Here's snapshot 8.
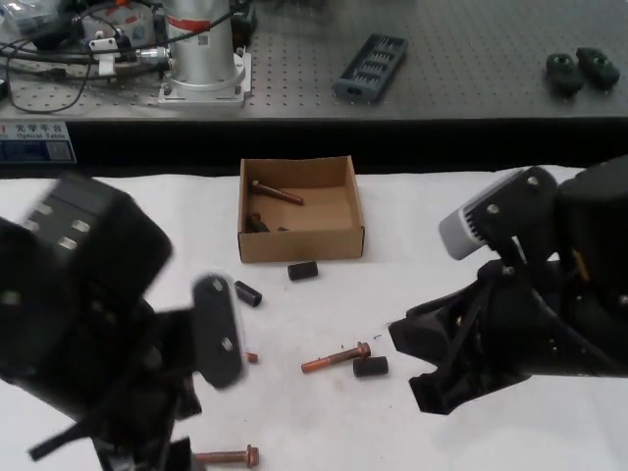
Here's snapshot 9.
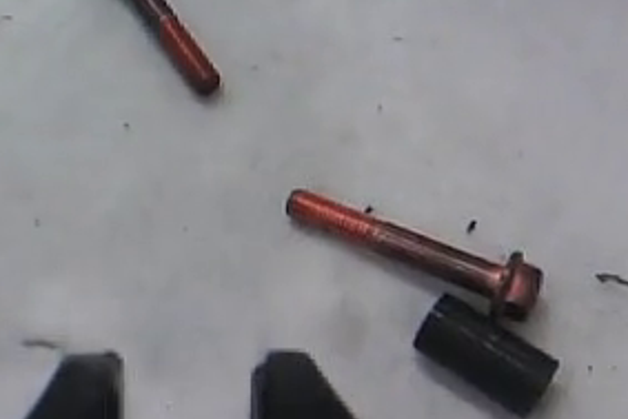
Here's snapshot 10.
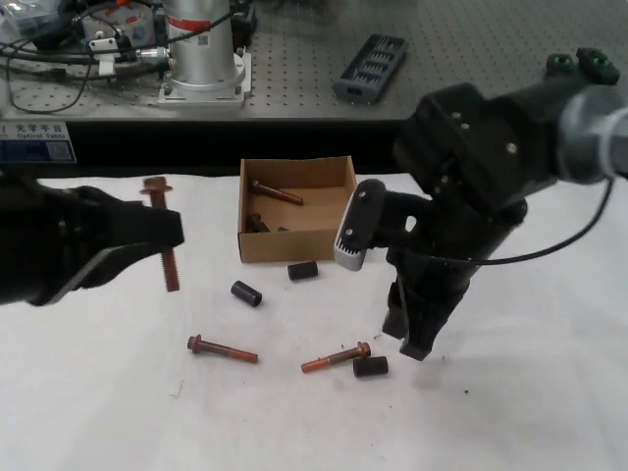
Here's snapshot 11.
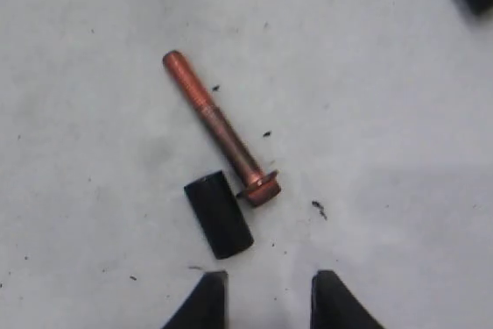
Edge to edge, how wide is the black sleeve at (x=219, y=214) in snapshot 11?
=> 1.8 cm.
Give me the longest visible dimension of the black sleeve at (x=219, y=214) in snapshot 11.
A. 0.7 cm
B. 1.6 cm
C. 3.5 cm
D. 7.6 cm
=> C. 3.5 cm
